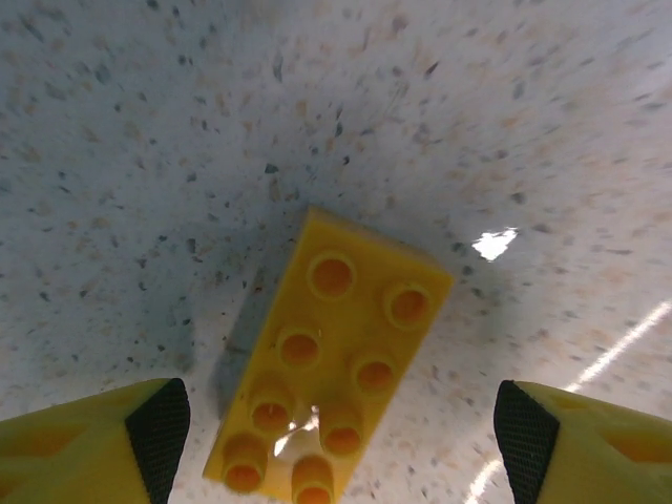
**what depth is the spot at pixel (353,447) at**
8.6 cm

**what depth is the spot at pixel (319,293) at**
7.7 cm

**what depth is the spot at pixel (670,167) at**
9.7 cm

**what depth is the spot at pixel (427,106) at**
9.1 cm

